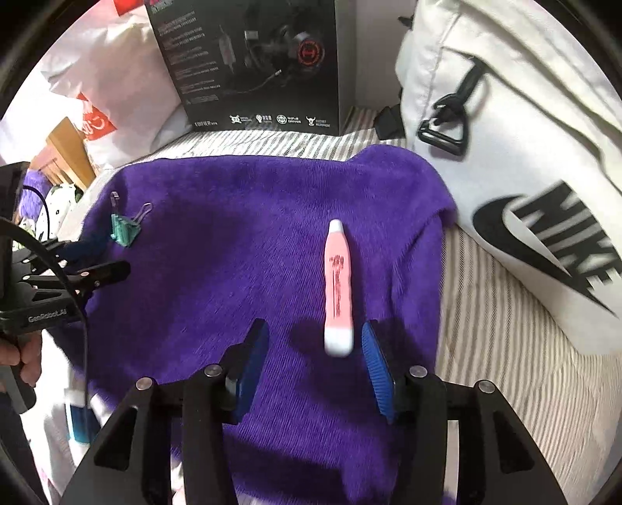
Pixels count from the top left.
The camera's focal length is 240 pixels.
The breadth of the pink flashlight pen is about 14 mm.
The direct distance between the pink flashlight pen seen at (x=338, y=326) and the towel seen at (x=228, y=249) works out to 99 mm.
